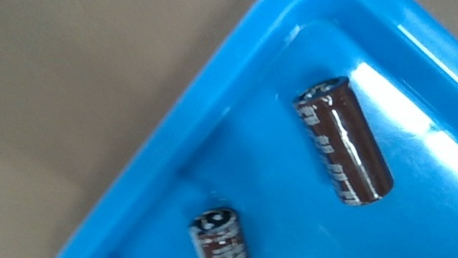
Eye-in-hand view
Sweeping upward from the bottom border of the picture, would the short capacitor at 223,251 be reached after the longer capacitor at 343,141?
[A] no
[B] yes
Answer: [A] no
Cropping slivers off the image's lower edge, which object is lost sooner, the longer capacitor at 343,141 or the short capacitor at 223,251?
[A] the short capacitor
[B] the longer capacitor
Answer: [A] the short capacitor
To wedge a folded napkin into the gap between the longer capacitor at 343,141 and the short capacitor at 223,251, which side of the short capacitor at 223,251 should it go against, from the camera's view: right or left?
[A] left
[B] right
Answer: [B] right
Coming at the short capacitor at 223,251 from the same side as the longer capacitor at 343,141: is that the right or left in the camera image?
[A] right
[B] left
Answer: [A] right
